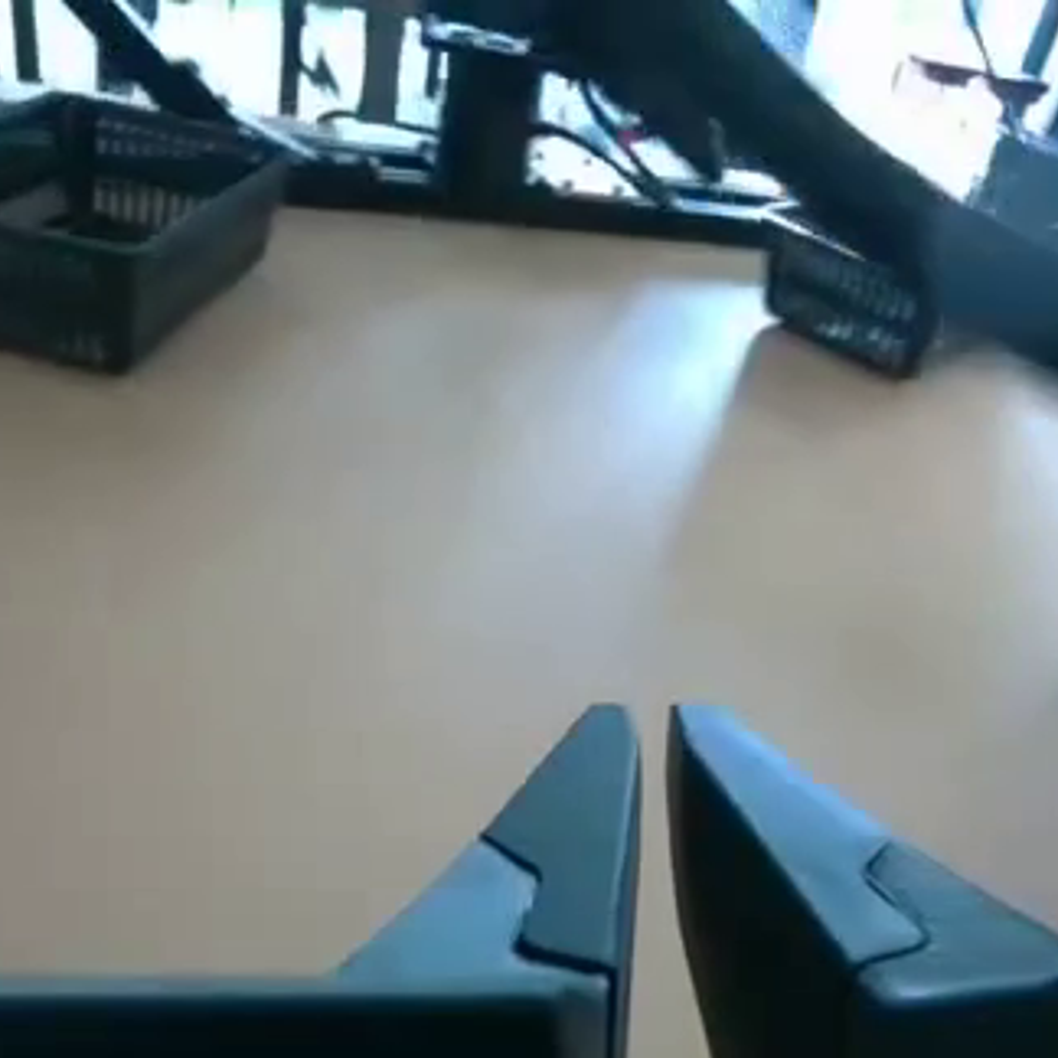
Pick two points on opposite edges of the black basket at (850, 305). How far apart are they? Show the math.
Actual span ≈ 9.1 cm
Edges: (768, 266), (932, 339)
Apparent span = √((932 − 768)² + (339 − 266)²) = 180 px
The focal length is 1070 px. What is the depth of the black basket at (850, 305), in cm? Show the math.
Depth = focal length × actual span / apparent span = 1070 × 9.1 / 180 = 54.1 cm
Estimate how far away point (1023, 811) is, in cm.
28.5
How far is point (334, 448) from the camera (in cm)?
37.1
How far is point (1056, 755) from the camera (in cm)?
30.6
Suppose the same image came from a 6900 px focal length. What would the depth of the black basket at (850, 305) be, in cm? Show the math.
Depth = focal length × actual span / apparent span = 6900 × 9.1 / 180 = 348.8 cm
